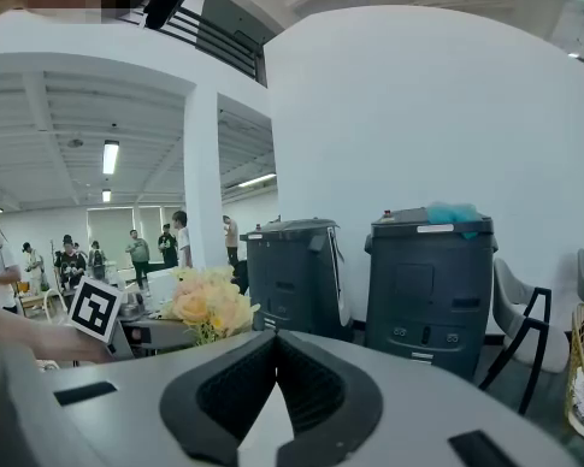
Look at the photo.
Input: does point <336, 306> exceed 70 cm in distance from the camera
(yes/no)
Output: yes
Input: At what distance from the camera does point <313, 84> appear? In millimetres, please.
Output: about 1627 mm
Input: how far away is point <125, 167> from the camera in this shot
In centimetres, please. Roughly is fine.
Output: about 259 cm
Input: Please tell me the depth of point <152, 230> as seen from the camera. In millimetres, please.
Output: about 3928 mm
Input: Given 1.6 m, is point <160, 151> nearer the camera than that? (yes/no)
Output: no
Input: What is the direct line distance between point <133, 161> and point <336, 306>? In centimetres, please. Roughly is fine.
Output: about 390 cm
